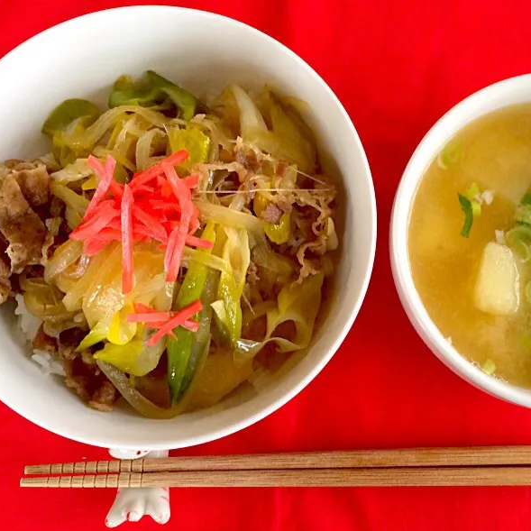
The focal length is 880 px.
Quick check: width of the white tofu piece at (497, 281)? -> Just about 1.6 cm.
Longest side of the white tofu piece at (497, 281) — how long? -> Somewhere around 2.8 cm.
Find the depth of the pair of chopsticks. -> Roughly 35.0 cm from the viewpoint.
